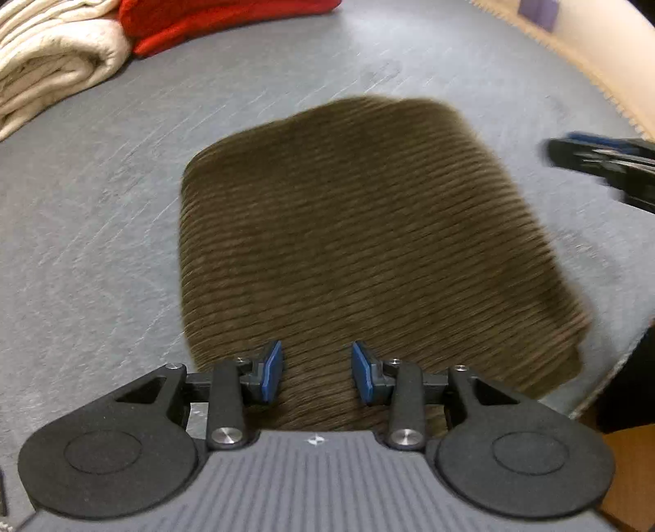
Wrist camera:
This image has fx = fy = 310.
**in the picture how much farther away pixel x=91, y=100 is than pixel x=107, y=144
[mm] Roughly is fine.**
89 millimetres

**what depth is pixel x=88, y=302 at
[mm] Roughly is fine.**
268 millimetres

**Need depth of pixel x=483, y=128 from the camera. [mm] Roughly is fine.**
373 millimetres

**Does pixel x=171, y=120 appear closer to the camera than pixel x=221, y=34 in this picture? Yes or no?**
Yes

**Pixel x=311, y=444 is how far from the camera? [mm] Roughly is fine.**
60 millimetres

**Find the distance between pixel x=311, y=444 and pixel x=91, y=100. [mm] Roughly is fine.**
805 millimetres

